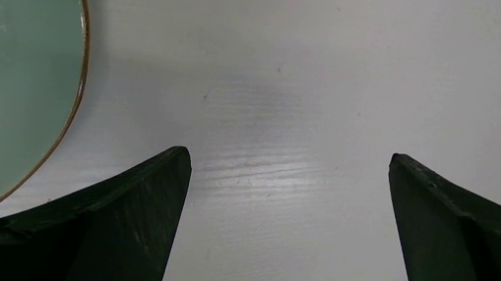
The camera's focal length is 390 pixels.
Prompt: To sit in the horizontal centre of the image, should the plate located at 37,4 move right or left?
Response: Right

Prompt: moving the gripper 3 centimetres forward: do the fingertips end up short of the plate located at 37,4?
Response: Yes

